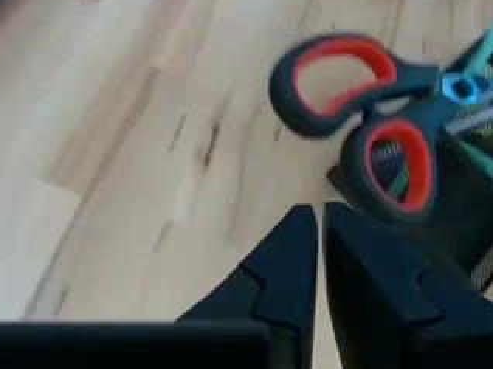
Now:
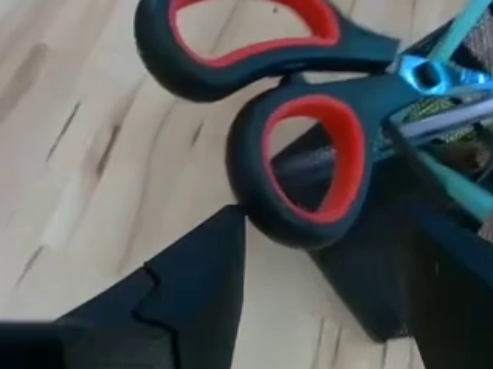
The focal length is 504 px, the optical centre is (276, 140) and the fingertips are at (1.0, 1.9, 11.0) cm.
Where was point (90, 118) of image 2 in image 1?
[196, 122]
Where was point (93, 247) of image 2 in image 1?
[208, 220]
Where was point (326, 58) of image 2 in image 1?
[389, 92]
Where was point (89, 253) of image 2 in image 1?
[205, 225]
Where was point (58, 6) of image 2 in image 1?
[164, 37]
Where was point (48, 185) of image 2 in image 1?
[171, 175]
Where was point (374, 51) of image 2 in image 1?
[422, 79]
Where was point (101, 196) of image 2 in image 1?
[210, 181]
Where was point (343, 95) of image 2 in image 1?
[407, 118]
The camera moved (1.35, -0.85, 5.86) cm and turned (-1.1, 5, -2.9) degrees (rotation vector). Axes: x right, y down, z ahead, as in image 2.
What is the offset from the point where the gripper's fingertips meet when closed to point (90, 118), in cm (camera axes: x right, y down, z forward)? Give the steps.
Same point in image 1: (196, 122)
Lens distortion: small
With the camera's turn undone = (196, 122) rotated by (1.1, -5, 2.9) degrees = (151, 107)
Shift in x = 151 - 90 = 61 px
Pixels from centre = 151 - 276 = -125 px
Depth = (focal length * move right - pixels from centre * move ahead) / shift = (504 * 1.35 - (-125) * 5.86) / 61 = (680.4 - (-732.5)) / 61 = 1412.9 / 61 = 23.2 cm
Right of the camera = (x - centre x) * depth / focal length = (90 - 276) * 23.2 / 504 = -8.6 cm
Down from the camera = (y - centre y) * depth / focal length = (118 - 140) * 23.2 / 504 = -1.0 cm
From the fingertips = (right, down, depth) - fingertips = (-8.6, -1.0, 23.2) - (1.0, 1.9, 11.0) = (-9.6, -2.9, 12.2) cm
Would closing now pinch that exact spot? no
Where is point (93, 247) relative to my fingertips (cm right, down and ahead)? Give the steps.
Same point in image 1: (208, 220)
Lens distortion: small
With the camera's turn undone = (208, 220) rotated by (1.1, -5, 2.9) degrees = (159, 207)
Shift in x = 159 - 93 = 66 px
Pixels from centre = 159 - 276 = -117 px
Depth = (focal length * move right - pixels from centre * move ahead) / shift = (504 * 1.35 - (-117) * 5.86) / 66 = (680.4 - (-685.62)) / 66 = 1366.02 / 66 = 20.7 cm
Right of the camera = (x - centre x) * depth / focal length = (93 - 276) * 20.7 / 504 = -7.5 cm
Down from the camera = (y - centre y) * depth / focal length = (247 - 140) * 20.7 / 504 = 4.4 cm
From the fingertips = (right, down, depth) - fingertips = (-7.5, 4.4, 20.7) - (1.0, 1.9, 11.0) = (-8.5, 2.5, 9.7) cm
Would closing now pinch that exact spot? no
